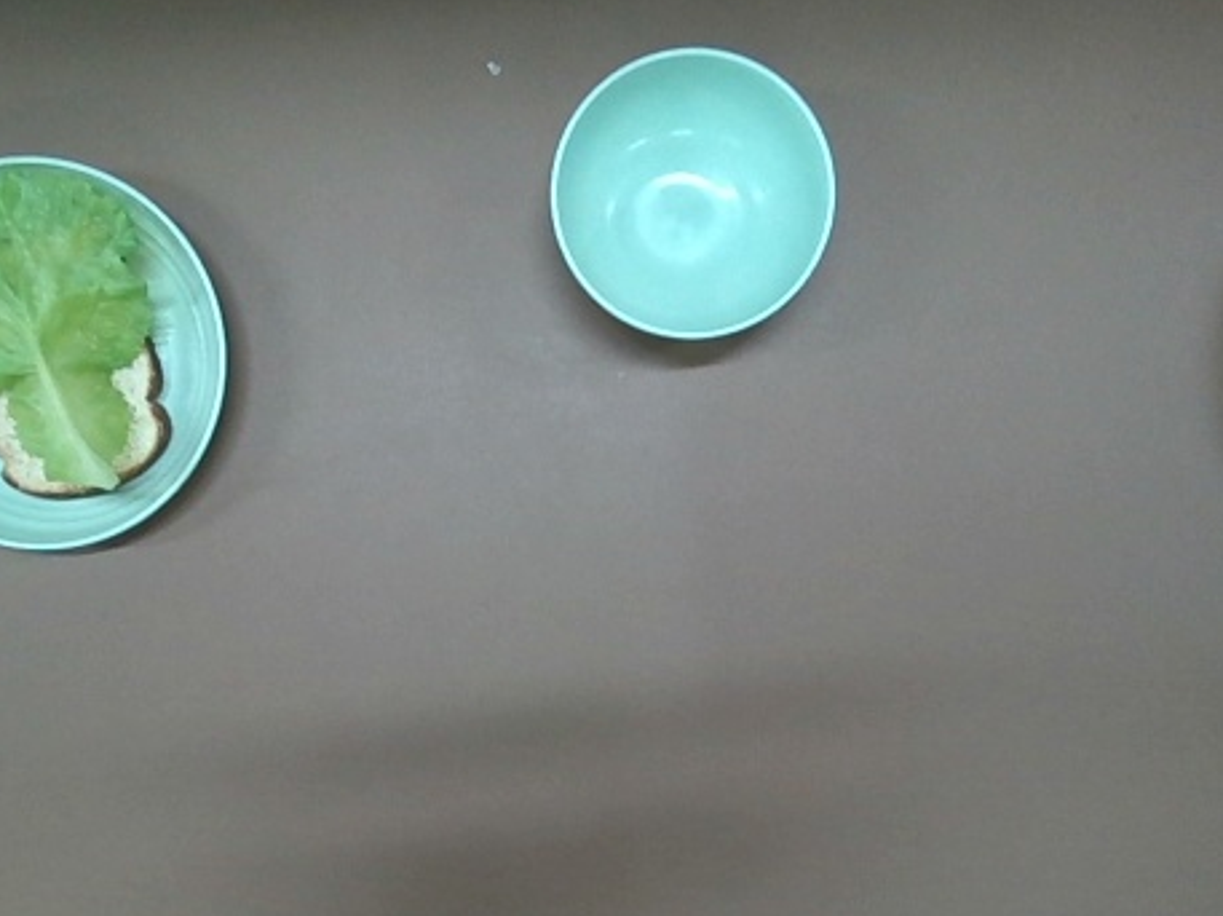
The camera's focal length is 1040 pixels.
* **the green bowl physical width (mm):** 137
* **the green bowl z distance from camera (mm):** 529
